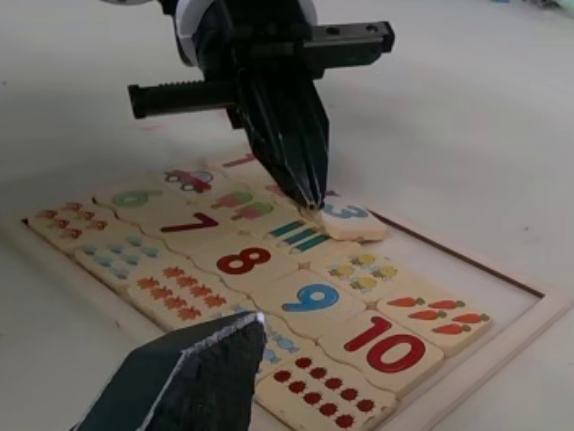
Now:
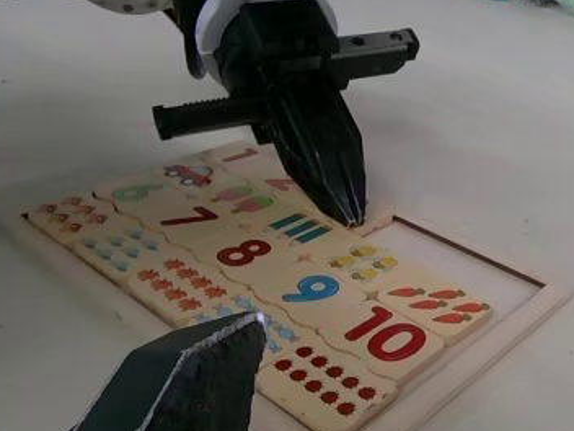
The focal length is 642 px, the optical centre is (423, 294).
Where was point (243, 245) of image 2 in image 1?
[243, 253]
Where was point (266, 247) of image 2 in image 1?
[266, 255]
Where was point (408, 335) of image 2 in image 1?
[407, 346]
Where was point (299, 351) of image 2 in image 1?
[298, 362]
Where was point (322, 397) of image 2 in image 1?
[320, 409]
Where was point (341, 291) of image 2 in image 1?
[341, 300]
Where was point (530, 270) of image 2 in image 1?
[530, 279]
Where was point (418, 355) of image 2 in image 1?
[417, 366]
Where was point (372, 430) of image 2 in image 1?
out of view
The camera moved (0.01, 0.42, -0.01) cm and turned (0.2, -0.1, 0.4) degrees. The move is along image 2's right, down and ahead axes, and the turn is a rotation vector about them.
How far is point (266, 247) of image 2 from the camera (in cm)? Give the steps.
Same point in image 1: (266, 255)
Lens distortion: small
Without the rotation = (266, 255) rotated by (-0.2, 0.1, -0.4) degrees = (267, 258)
Parallax in y = 258 - 247 = 11 px
Pixels from centre = 258 - 294 = -36 px
Depth = (focal length * move down - pixels from centre * move ahead) / parallax = (642 * 0.42 - (-36) * (-0.01)) / 11 = (269.64 - 0.36) / 11 = 269.28 / 11 = 24.5 cm
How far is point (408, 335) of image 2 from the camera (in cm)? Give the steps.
Same point in image 1: (407, 346)
Lens distortion: small
Without the rotation = (407, 346) rotated by (-0.2, 0.1, -0.4) degrees = (408, 348)
Parallax in y = 348 - 335 = 13 px
Pixels from centre = 348 - 294 = 54 px
Depth = (focal length * move down - pixels from centre * move ahead) / parallax = (642 * 0.42 - 54 * (-0.01)) / 13 = (269.64 - (-0.54)) / 13 = 270.18 / 13 = 20.8 cm
